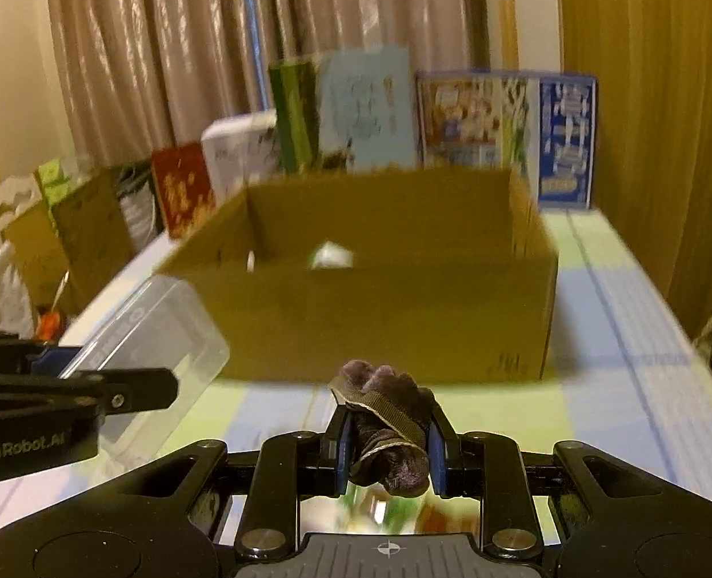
**Question:** What's the distance from my viewpoint to the surface at (394, 215)?
**Answer:** 510 mm.

**Question:** The surface at (33, 243) further away than the dark purple scrunchie? Don't guess: give "not visible" if it isn't shown.
**Answer:** Yes.

**Question:** Do you have the checked tablecloth in sight?
**Answer:** Yes.

**Question:** Which is farther out, the surface at (468, 249) or the surface at (576, 521)?
**Answer:** The surface at (468, 249).

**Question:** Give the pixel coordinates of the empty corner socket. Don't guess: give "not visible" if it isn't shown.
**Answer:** not visible

